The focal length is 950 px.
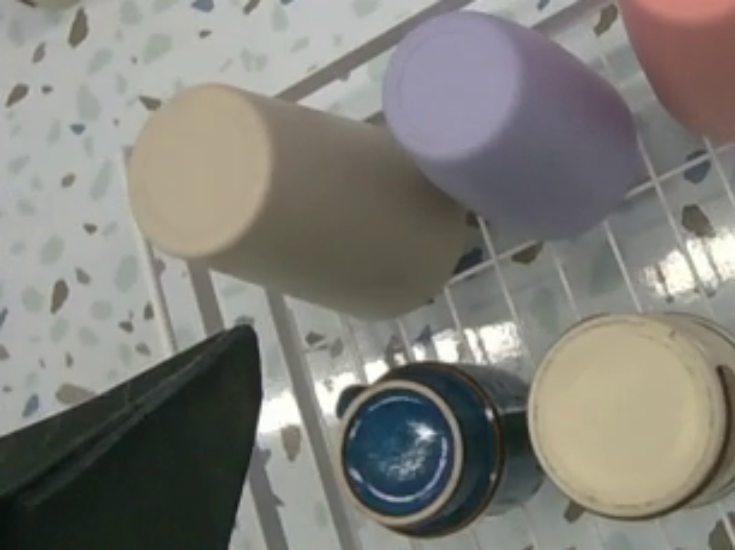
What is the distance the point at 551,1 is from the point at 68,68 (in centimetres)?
30.9

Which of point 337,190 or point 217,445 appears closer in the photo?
point 217,445

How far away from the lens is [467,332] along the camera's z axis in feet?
1.52

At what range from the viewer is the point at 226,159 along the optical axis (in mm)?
324

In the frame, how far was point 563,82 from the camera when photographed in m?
0.32

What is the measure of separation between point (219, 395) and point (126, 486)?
0.03m

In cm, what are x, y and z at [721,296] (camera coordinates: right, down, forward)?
(15.8, 1.0, 40.6)

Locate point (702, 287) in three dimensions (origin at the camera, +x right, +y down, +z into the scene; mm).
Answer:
(151, 6, 410)

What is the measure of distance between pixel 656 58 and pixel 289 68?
263 mm

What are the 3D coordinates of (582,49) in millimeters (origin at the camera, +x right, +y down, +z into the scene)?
(105, -111, 451)

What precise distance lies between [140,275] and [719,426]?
371mm

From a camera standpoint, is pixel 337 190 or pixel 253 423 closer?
pixel 253 423

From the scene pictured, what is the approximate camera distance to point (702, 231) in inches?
16.27

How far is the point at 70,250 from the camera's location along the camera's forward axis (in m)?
0.59

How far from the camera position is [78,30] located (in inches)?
24.03

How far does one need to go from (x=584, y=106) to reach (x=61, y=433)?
10.32 inches

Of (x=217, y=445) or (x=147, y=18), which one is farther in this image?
(x=147, y=18)

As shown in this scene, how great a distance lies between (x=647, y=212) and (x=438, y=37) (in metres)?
0.16

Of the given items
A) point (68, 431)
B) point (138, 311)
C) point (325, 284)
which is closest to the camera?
point (68, 431)

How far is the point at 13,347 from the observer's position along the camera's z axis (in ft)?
1.99

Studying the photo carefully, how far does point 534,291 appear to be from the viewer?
450 mm

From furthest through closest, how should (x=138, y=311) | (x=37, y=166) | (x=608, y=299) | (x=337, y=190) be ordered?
1. (x=37, y=166)
2. (x=138, y=311)
3. (x=608, y=299)
4. (x=337, y=190)

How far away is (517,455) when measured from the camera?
0.36m
